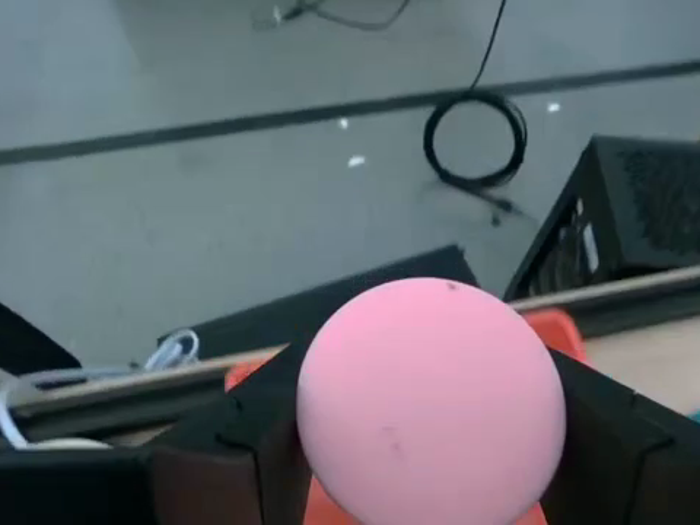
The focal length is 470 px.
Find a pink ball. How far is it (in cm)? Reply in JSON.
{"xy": [430, 406], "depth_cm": 7.5}
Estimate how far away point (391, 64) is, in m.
1.688
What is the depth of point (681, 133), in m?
1.560
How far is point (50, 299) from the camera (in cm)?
121.5
